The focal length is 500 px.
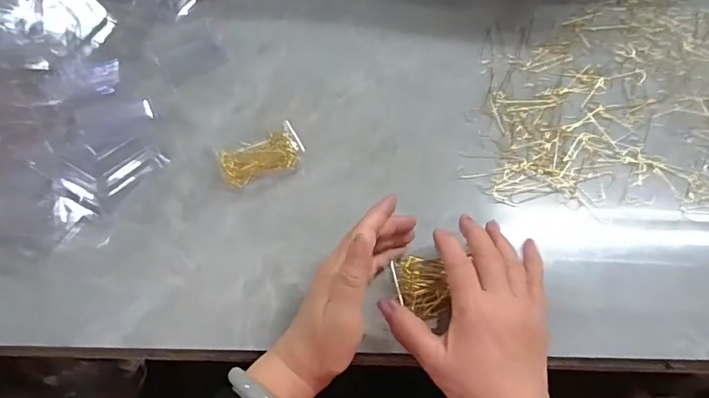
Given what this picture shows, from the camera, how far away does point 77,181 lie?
457 millimetres

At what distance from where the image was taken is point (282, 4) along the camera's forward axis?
61.9 centimetres

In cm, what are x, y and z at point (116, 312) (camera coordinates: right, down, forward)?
(-19.6, 9.4, 42.1)

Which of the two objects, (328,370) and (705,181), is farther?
(705,181)

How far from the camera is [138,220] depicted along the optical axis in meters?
0.459

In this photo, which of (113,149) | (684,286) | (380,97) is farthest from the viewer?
(380,97)

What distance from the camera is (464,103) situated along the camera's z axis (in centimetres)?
52.2

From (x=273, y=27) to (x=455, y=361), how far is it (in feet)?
1.434

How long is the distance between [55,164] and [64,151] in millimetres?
14

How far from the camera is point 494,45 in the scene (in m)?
0.571

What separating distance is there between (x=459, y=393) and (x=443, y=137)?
248 millimetres

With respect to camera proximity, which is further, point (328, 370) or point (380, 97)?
point (380, 97)

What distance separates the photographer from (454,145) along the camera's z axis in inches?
19.47

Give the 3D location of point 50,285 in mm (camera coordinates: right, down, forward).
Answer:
(-260, 74, 438)

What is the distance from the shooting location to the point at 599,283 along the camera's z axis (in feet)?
1.393

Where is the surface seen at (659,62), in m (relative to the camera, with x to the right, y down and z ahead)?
(0.346, -0.155, 0.558)

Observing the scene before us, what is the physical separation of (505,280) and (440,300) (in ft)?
0.184

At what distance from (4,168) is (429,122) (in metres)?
0.391

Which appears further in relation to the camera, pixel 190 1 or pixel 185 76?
pixel 190 1

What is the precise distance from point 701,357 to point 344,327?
0.972 feet

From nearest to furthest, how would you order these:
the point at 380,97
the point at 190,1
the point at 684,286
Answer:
1. the point at 684,286
2. the point at 380,97
3. the point at 190,1

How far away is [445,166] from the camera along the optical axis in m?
0.481

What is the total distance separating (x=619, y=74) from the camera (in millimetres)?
547
